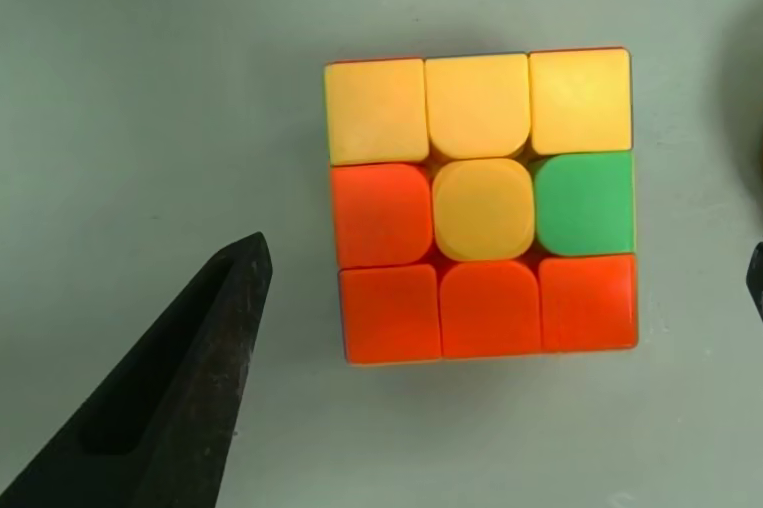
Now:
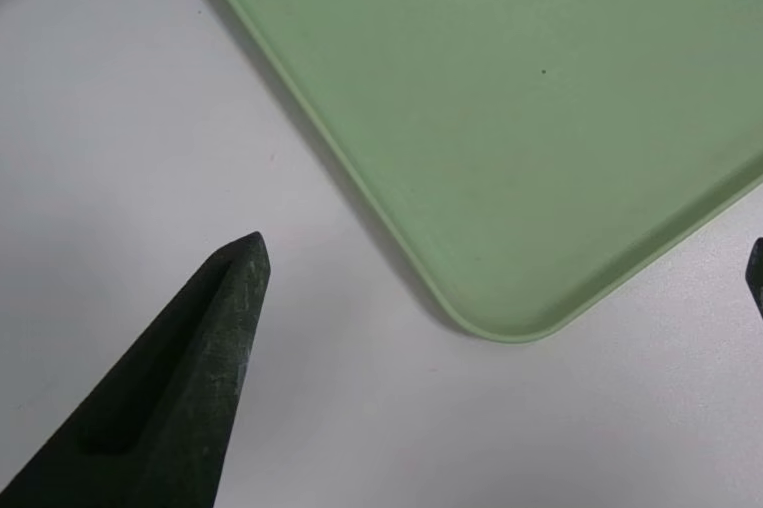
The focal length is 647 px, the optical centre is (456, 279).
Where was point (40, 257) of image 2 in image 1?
out of view
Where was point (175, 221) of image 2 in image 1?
out of view
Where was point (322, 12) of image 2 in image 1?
out of view
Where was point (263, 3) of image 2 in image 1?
out of view
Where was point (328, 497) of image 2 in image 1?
out of view
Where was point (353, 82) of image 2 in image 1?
out of view
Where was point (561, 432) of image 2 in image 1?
out of view
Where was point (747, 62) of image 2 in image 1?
out of view
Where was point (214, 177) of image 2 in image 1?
out of view
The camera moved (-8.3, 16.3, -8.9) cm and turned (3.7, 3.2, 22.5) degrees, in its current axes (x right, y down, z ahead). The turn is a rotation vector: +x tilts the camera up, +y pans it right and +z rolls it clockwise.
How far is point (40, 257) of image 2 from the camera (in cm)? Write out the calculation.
Same point in image 1: out of view, so can't triangulate
Depth: about 24.8 cm
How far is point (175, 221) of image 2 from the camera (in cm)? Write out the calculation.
Same point in image 1: out of view, so can't triangulate
Depth: about 25.2 cm
